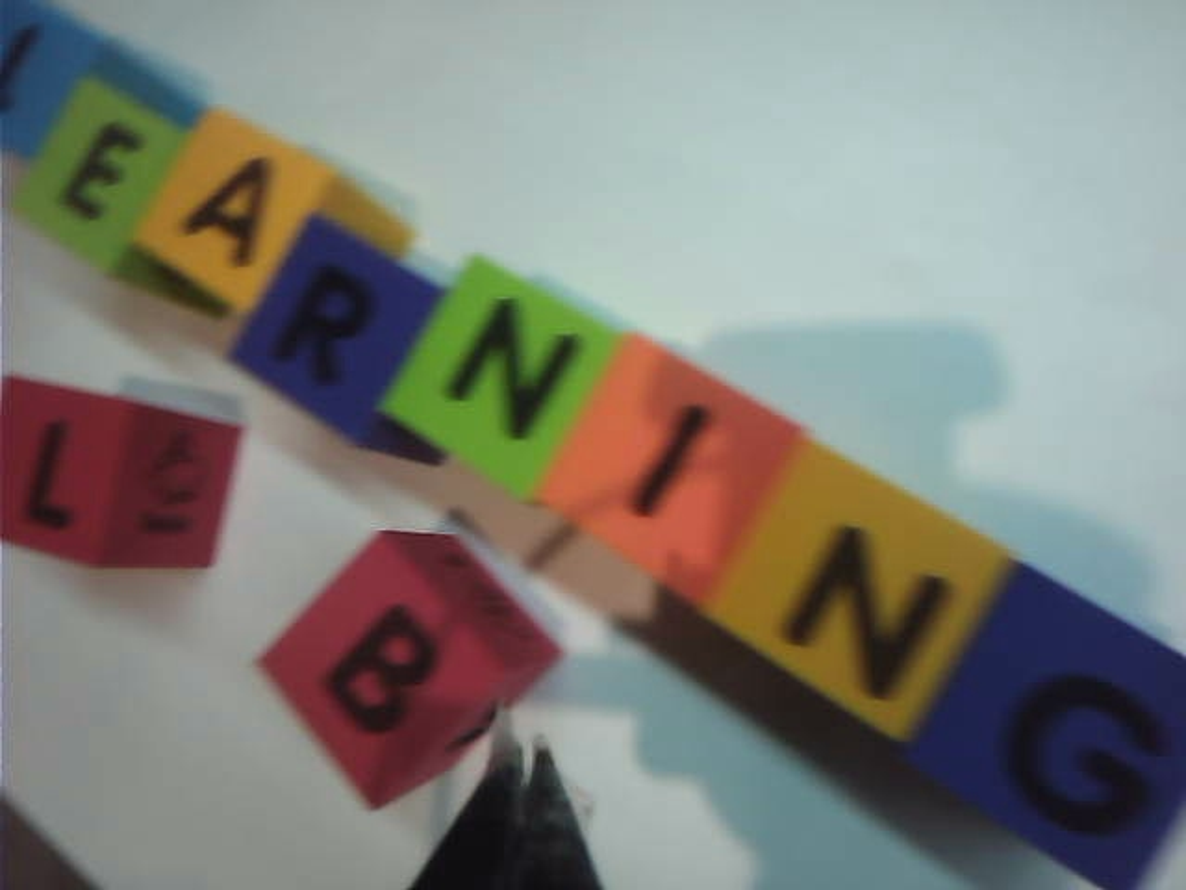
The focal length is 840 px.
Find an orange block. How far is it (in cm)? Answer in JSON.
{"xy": [664, 471], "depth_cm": 20.7}
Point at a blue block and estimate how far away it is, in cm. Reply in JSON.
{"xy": [1057, 727], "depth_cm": 17.9}
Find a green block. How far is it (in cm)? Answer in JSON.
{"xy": [495, 381], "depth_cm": 22.1}
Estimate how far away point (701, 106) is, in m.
0.27
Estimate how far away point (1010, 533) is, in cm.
23.2
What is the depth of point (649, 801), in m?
0.25
